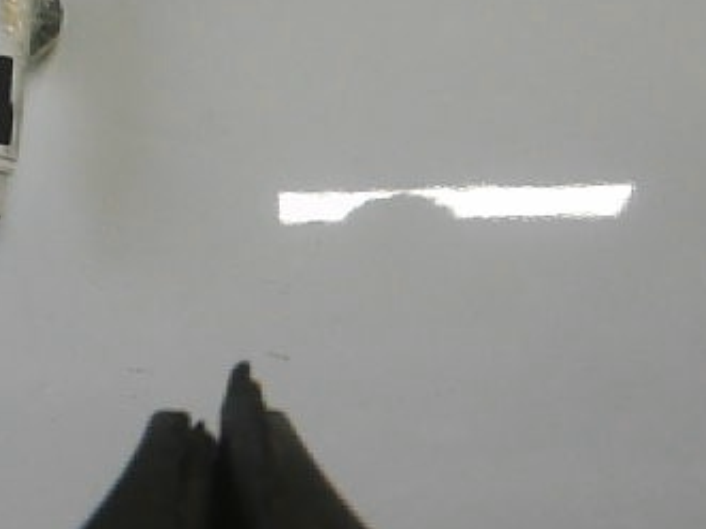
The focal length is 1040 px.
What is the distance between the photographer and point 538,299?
1.200ft

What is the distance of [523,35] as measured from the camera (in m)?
0.368

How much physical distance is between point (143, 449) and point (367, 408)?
0.248m

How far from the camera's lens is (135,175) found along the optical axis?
351 millimetres

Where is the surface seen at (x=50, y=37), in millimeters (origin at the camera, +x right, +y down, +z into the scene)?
(-102, -77, 344)

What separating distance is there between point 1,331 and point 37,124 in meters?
0.072

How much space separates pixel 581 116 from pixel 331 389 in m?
0.126

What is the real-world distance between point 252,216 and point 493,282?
0.278ft

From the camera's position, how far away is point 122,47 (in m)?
0.352

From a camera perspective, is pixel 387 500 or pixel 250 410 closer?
pixel 250 410

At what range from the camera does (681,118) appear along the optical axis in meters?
0.373

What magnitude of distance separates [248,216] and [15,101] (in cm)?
8.6

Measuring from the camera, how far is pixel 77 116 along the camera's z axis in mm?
349

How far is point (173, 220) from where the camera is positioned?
352 mm

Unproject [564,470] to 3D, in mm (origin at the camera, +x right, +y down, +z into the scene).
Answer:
(70, 69, 365)

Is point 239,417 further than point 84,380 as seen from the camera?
No

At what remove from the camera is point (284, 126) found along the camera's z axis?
35.7 cm

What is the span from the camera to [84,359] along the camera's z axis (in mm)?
347

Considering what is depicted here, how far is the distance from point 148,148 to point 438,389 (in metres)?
0.128

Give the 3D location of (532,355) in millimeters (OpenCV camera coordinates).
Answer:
(60, 31, 365)
